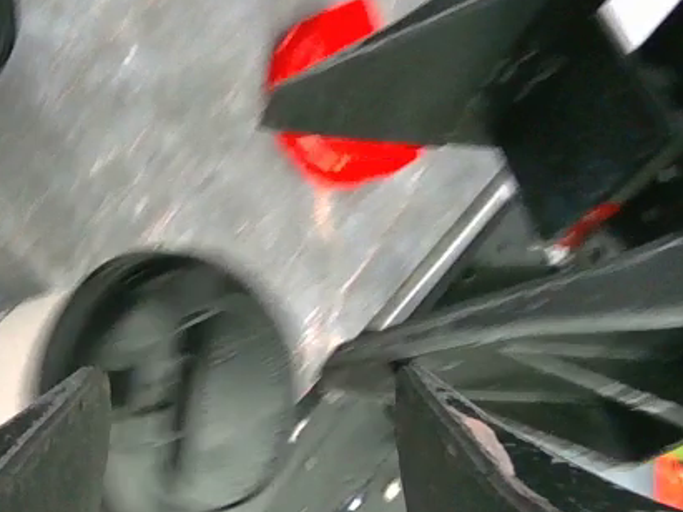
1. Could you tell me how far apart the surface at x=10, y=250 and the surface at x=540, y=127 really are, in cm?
20.3
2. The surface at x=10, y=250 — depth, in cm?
27.7
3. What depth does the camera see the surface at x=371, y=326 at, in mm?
428
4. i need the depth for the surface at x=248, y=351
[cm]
20.0
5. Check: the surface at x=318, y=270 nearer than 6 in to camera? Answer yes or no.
no
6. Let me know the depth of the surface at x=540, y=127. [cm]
21.2
